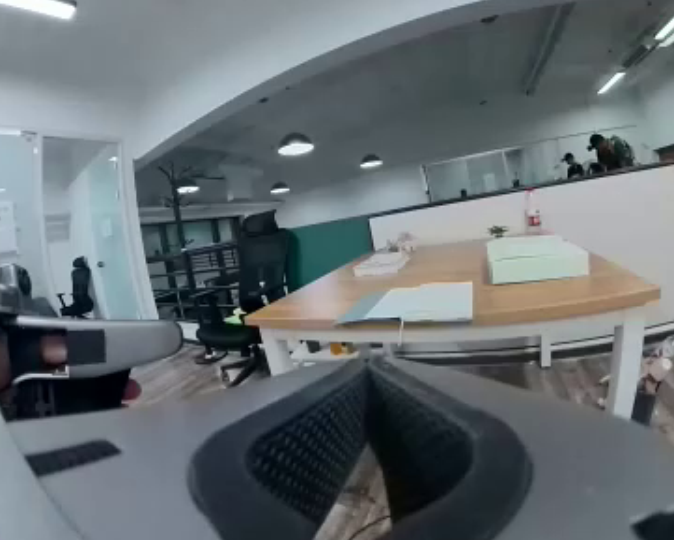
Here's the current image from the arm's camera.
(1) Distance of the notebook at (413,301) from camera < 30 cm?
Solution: no
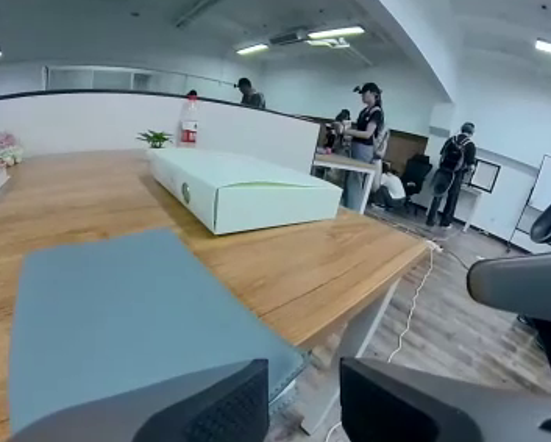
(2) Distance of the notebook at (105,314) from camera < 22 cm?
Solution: yes
